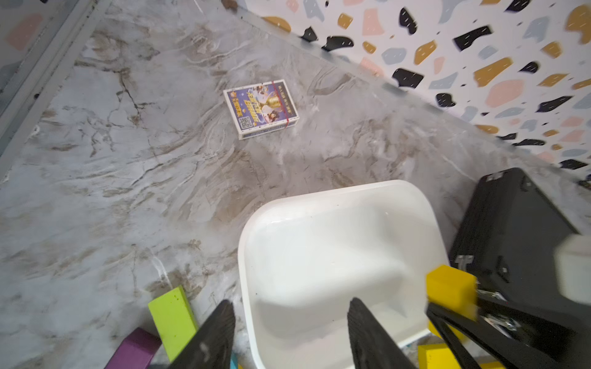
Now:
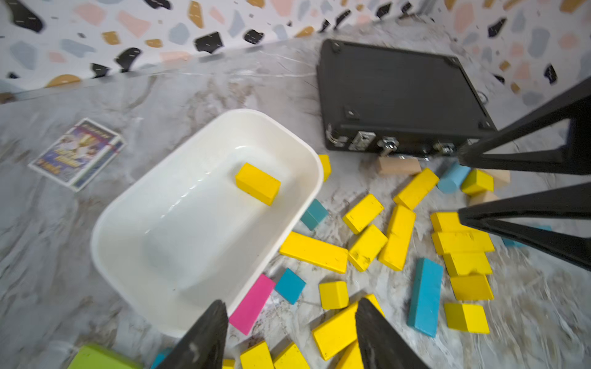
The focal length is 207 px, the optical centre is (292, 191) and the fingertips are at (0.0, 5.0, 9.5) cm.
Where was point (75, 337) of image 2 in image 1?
[172, 268]
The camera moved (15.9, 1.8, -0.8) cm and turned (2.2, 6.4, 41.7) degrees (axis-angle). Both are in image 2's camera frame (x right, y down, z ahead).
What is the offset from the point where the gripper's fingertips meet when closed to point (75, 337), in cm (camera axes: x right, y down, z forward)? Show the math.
Match in image 1: (172, 268)
Lens distortion: small
Corrected for the turn = (172, 268) rotated by (-2.2, -6.4, -41.7) degrees = (232, 355)
Shift in x = 232 - 75 = 157 px
Pixels from centre = 232 - 292 = -60 px
Depth = (focal length * move right - pixels from centre * move ahead) / shift = (207 * 15.9 - (-60) * (-0.8)) / 157 = (3291.3 - 48) / 157 = 3243.3 / 157 = 20.7 cm
Right of the camera ≈ -21.7 cm
Down from the camera ≈ 13.6 cm
Offset = (right, down, depth) - fingertips = (-21.7, 13.6, 20.7) - (0.0, 5.0, 9.5) = (-21.7, 8.6, 11.2) cm
Between the fingers? no
